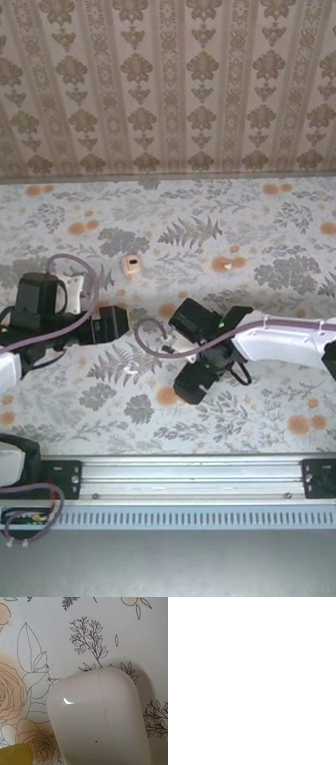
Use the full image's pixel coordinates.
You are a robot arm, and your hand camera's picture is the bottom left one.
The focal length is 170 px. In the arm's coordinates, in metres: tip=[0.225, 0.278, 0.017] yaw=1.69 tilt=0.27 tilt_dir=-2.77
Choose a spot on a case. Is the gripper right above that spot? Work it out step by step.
Case: pixel (97, 730)
Where the gripper would land: (108, 750)
Error right in the picture: about -0.005 m
Error up in the picture: about 0.019 m
Picture right, in the arm's axes = (cos(yaw), sin(yaw)) = (cos(1.69), sin(1.69)) = (-0.119, 0.993)
Picture up, in the arm's axes = (-sin(yaw), cos(yaw)) = (-0.993, -0.119)
Move = error right * picture right + error up * picture up = -0.005 * (-0.119, 0.993) + 0.019 * (-0.993, -0.119) = (-0.018, -0.007) m
New position = tip + move = (0.225, 0.278) + (-0.018, -0.007) = (0.207, 0.271) m
Length of the move = sqrt((-0.018)^2 + (-0.007)^2) = 0.019 m
Lined up (within 0.02 m)? 0.019 < 0.02, so yes
